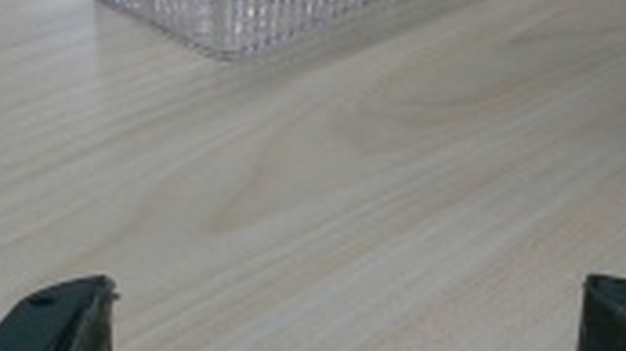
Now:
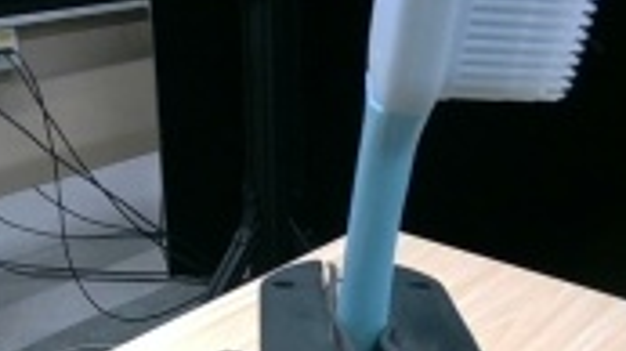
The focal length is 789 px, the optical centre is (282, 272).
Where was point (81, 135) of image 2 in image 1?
out of view
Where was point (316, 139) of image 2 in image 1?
out of view
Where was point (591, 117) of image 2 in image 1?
out of view
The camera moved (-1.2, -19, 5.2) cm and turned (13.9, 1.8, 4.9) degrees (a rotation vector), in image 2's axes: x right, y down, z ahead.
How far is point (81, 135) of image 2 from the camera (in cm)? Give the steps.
Match in image 1: out of view, so can't triangulate
Estimated depth ≈ 162.4 cm
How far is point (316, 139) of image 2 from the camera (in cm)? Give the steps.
Match in image 1: out of view, so can't triangulate
Estimated depth ≈ 141.5 cm
